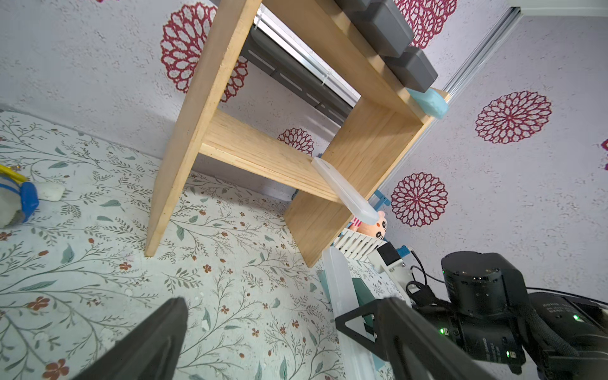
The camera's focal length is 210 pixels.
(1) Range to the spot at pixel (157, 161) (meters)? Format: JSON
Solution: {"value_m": 0.553}
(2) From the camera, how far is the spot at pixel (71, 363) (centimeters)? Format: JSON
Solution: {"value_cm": 21.9}
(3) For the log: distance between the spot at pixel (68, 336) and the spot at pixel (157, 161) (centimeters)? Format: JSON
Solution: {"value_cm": 40.1}
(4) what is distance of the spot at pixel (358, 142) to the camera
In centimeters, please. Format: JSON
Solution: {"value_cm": 54.4}
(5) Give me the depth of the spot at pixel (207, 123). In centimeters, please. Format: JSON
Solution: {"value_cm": 27.3}
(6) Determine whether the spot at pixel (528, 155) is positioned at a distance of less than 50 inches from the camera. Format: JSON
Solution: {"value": true}
